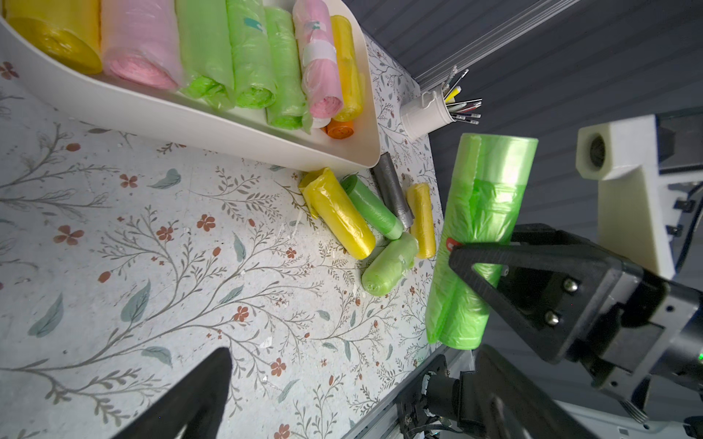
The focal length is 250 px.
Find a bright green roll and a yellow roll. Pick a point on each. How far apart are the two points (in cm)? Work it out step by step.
Bright green roll: pixel (391, 264), depth ≈ 40.3 cm
Yellow roll: pixel (328, 202), depth ≈ 32.9 cm
Gap in the image plane ≈ 13.3 cm
Depth gap = 40.3 - 32.9 = 7.4 cm
Total distance = sqrt(gap in the image plane^2 + depth gap^2) = sqrt(13.3^2 + 7.4^2) = 15.2 cm
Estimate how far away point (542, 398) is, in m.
0.07
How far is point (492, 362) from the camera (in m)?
0.08
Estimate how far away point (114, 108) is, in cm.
17.4
